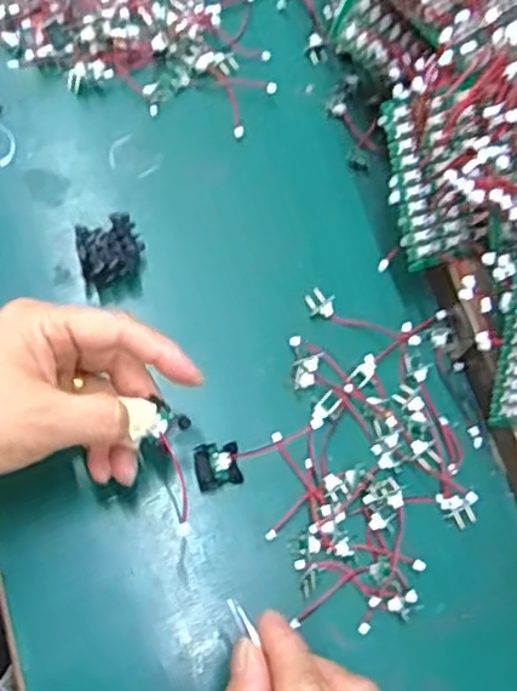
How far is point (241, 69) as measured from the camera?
482mm

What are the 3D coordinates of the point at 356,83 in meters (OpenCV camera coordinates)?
(0.060, -0.157, 0.485)

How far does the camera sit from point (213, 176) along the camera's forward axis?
0.447 m

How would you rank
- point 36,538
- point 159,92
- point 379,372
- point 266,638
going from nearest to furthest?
point 266,638 → point 36,538 → point 379,372 → point 159,92

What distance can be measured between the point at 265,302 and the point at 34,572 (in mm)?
182

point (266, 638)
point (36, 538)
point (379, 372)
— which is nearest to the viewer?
point (266, 638)

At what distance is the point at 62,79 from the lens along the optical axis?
0.462m

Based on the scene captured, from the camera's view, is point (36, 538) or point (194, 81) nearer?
point (36, 538)

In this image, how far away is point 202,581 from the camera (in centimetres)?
35.6

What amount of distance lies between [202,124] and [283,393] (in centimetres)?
17.2

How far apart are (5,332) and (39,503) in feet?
0.323

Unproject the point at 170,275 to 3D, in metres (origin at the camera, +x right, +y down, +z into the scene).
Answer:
(-0.048, -0.036, 0.423)

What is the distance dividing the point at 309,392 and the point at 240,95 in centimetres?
19.1

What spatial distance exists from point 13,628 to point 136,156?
263 mm

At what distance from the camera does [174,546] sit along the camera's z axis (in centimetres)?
36.3

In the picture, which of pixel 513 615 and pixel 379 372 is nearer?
pixel 513 615

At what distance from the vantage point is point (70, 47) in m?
0.466

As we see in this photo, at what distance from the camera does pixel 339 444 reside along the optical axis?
0.390 m

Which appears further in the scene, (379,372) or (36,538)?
(379,372)

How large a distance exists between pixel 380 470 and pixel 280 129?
0.214m

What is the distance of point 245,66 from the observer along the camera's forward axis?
19.06 inches

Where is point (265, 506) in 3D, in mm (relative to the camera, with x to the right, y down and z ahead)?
(4, 81, 375)

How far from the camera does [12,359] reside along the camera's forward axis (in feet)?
1.007
